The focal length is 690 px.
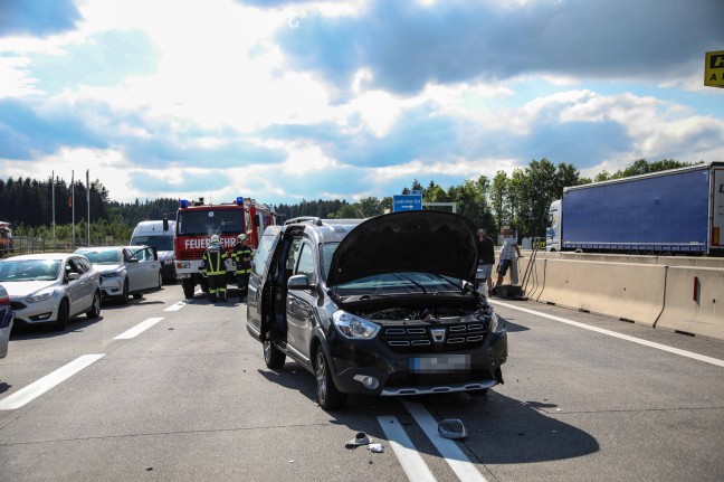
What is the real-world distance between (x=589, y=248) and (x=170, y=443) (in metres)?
28.3

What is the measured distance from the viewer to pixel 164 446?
17.5 feet

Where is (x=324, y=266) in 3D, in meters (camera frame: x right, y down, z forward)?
(-0.37, 0.26, 6.90)

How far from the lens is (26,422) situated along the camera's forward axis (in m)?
6.25

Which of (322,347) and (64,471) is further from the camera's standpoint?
(322,347)

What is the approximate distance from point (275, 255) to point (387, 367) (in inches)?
124

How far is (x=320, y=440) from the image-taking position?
5414 mm

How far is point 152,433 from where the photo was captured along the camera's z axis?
572 centimetres

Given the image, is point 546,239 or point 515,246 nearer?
point 515,246

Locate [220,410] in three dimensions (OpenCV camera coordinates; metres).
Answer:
(-1.32, 1.58, 6.45)

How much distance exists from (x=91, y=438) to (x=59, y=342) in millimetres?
6478

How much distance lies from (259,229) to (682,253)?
14.5m

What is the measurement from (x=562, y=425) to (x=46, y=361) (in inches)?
281

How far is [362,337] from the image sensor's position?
5.88 metres

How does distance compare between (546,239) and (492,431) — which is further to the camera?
(546,239)

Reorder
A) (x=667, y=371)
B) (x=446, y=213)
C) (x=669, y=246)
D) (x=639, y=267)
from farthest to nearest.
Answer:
(x=669, y=246) → (x=639, y=267) → (x=667, y=371) → (x=446, y=213)

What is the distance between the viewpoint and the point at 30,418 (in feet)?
20.9

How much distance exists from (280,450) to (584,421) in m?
2.57

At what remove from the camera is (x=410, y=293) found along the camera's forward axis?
6.49m

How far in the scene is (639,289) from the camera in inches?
496

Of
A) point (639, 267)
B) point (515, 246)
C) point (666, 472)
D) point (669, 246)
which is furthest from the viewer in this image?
point (669, 246)

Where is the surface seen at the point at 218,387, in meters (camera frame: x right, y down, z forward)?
(-1.56, 1.59, 7.54)

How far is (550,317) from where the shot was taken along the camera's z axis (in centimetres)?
1380
